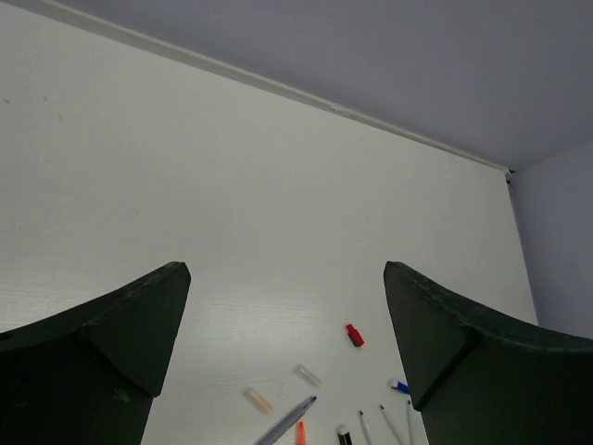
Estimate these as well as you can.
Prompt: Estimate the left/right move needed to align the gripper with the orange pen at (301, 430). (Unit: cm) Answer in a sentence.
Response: For the fingers to line up with the orange pen at (301, 430), the hand should shift 0.9 centimetres to the right.

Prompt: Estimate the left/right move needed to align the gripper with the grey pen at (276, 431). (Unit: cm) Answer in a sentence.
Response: For the fingers to line up with the grey pen at (276, 431), the hand should shift 2.2 centimetres to the left.

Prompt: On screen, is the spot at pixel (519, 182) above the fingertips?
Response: Yes.

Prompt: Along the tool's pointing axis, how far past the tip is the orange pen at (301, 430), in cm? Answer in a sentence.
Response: The forward distance from the fingertips along the tool axis to the orange pen at (301, 430) is 0.7 centimetres.

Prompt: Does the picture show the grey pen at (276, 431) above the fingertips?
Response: No.

